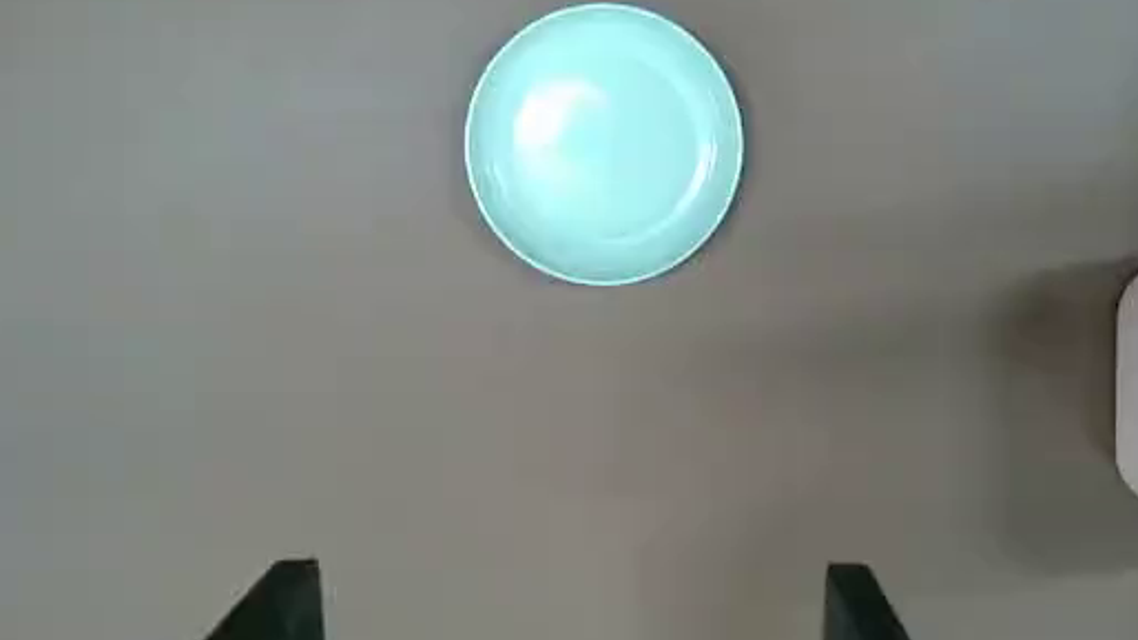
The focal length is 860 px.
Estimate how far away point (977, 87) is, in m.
0.634
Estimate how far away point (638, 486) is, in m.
0.687
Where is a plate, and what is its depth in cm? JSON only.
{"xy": [603, 140], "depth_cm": 63.5}
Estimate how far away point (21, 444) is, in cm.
68.4
